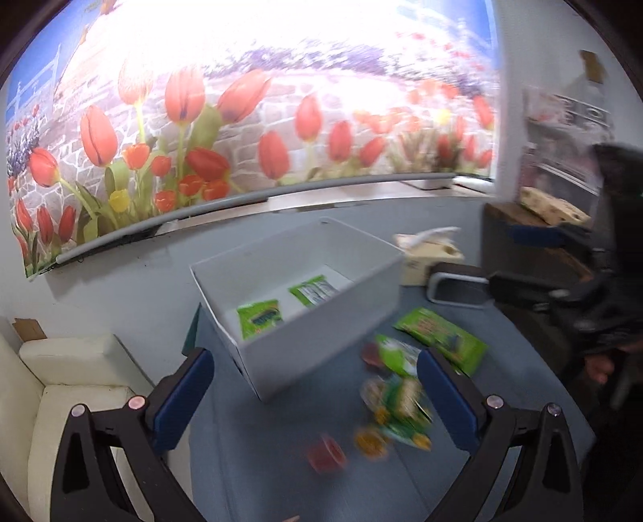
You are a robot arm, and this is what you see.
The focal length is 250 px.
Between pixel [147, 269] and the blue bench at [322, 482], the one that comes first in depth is the blue bench at [322, 482].
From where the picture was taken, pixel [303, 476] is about 0.212 m away.
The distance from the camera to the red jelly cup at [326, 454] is 0.236 m.
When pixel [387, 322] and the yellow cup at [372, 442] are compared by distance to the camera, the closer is the yellow cup at [372, 442].
